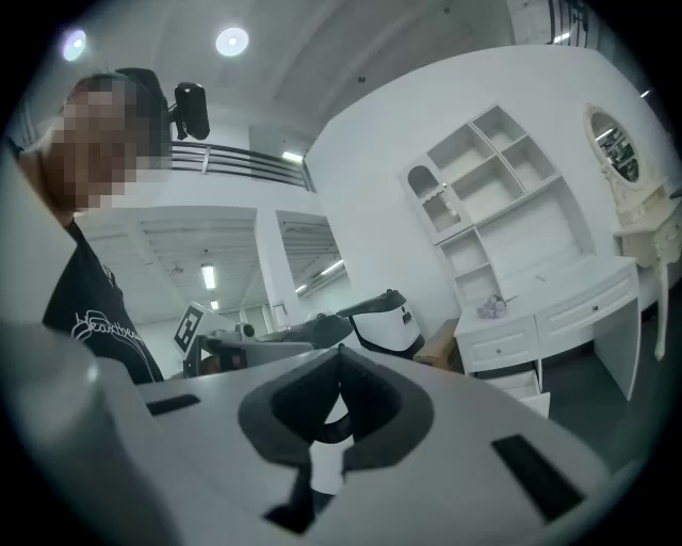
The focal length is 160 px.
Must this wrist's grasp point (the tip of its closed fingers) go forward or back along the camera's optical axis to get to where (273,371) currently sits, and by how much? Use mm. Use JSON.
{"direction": "back", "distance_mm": 36}

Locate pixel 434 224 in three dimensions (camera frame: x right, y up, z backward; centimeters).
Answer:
(64.6, 32.0, -100.8)

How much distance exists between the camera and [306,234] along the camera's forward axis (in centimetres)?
296.9

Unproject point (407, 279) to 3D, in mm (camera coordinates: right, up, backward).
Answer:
(626, -89, -1452)

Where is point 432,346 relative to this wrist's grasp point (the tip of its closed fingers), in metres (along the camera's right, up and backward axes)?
(0.549, -0.397, -0.729)

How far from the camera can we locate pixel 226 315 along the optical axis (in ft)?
14.807

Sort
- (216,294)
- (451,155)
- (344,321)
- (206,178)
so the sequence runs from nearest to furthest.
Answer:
(344,321), (451,155), (206,178), (216,294)

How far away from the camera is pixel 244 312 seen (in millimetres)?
4579

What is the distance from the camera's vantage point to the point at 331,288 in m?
4.769

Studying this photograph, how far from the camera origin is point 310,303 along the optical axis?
5618 millimetres

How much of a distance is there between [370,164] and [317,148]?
1.229 m

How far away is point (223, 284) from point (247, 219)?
2.636 meters

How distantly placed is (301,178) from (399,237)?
1.969m

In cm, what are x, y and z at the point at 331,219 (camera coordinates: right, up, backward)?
(-12.5, 69.7, -212.5)

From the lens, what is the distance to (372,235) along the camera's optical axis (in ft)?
5.549

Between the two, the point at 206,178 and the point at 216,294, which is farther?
the point at 216,294

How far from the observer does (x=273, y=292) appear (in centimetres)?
138.2

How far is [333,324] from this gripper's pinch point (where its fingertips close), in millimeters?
666

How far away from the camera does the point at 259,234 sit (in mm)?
1541

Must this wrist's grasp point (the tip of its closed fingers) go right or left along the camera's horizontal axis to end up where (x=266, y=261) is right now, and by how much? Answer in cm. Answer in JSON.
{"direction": "left", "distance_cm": 69.5}

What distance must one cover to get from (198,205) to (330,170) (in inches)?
66.04

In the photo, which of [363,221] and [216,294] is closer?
[363,221]

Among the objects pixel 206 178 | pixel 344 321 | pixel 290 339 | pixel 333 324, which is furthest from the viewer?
pixel 206 178

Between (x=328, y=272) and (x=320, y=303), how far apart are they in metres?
1.253

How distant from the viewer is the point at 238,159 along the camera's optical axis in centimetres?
183.6

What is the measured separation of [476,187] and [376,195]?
0.942 meters

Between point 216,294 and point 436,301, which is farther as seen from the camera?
point 216,294
